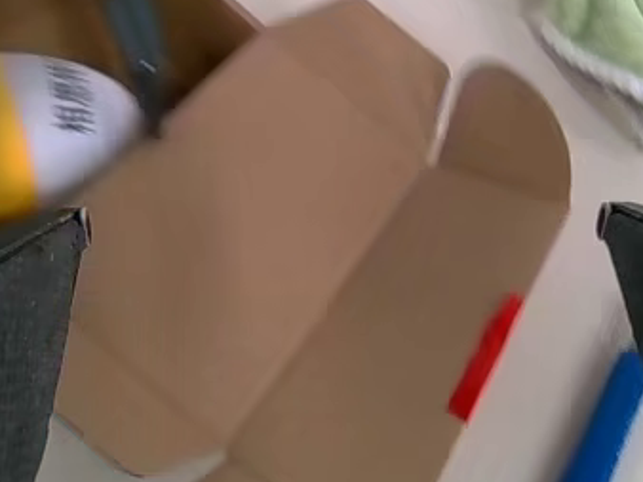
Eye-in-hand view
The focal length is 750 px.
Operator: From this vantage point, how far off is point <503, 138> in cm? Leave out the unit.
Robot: 31.2
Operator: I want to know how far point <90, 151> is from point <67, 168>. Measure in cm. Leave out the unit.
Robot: 0.9
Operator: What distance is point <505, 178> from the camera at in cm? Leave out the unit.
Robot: 31.4
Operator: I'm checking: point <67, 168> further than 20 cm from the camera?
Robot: yes
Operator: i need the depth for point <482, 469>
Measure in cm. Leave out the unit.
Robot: 26.6
